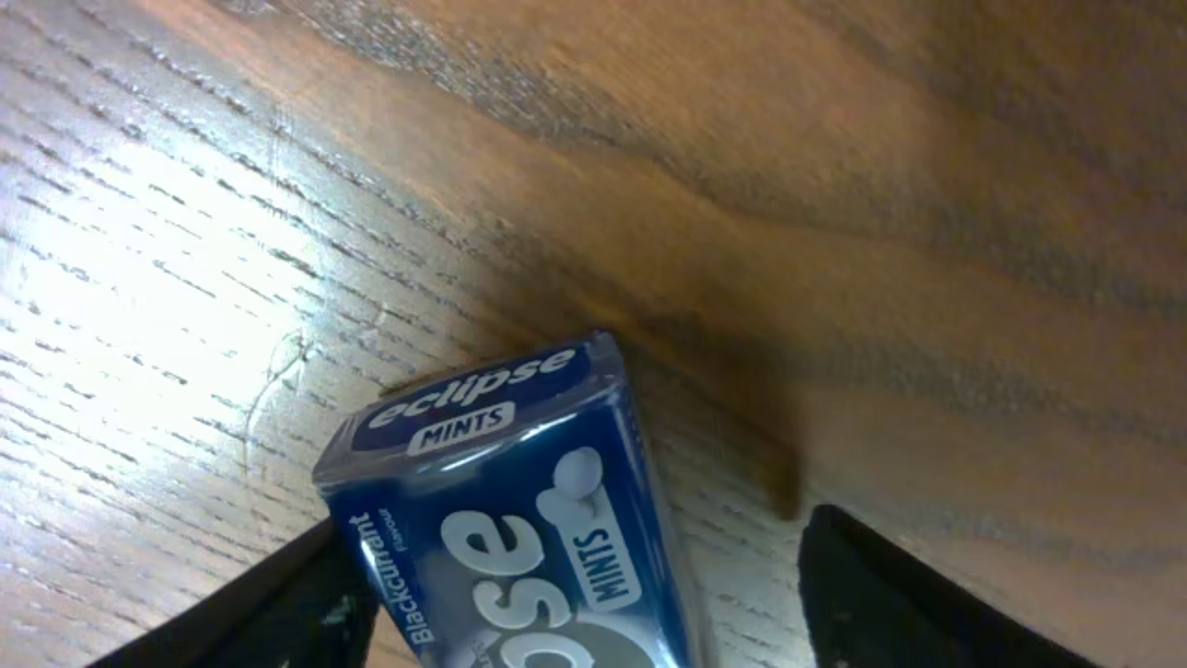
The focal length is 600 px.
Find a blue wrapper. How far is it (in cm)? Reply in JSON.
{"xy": [485, 481], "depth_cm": 7.0}
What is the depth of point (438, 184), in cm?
8.0
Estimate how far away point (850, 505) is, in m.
0.099
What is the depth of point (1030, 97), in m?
0.079
